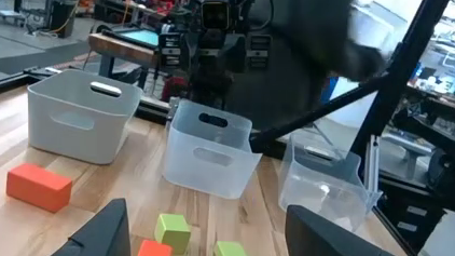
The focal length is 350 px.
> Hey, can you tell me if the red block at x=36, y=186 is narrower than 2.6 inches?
yes
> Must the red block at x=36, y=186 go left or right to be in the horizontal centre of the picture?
right
